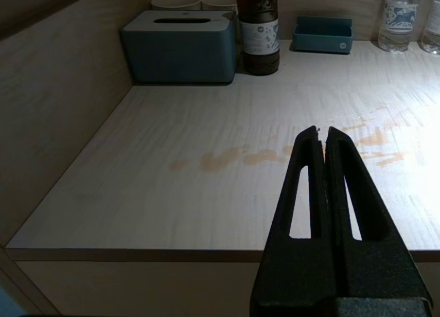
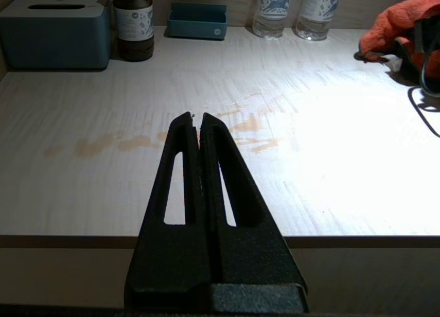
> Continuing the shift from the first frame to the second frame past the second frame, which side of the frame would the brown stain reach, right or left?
left
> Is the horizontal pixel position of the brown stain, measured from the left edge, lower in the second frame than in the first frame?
yes
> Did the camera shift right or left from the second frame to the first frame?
left
